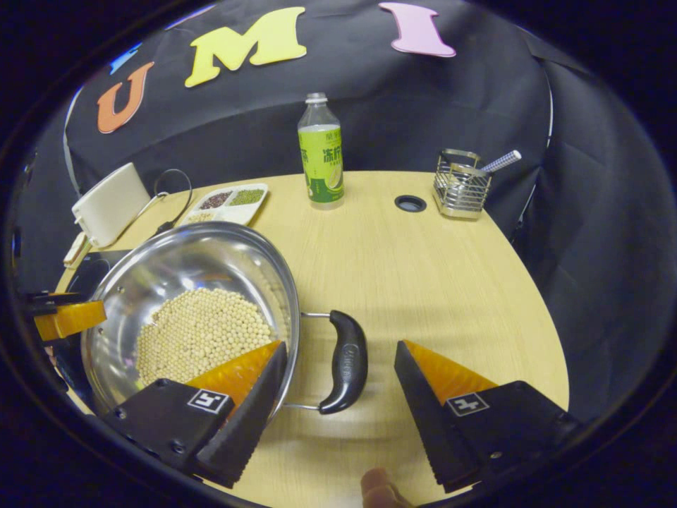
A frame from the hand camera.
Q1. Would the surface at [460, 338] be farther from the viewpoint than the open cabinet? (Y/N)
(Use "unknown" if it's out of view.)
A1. unknown

Q2. Camera-to-caddy range? (Use "unknown" if it's out of view.)
A2. 0.304 meters

Q3. Is it the surface at [478, 116] or the surface at [299, 413] that's closer to the camera?
A3. The surface at [299, 413]

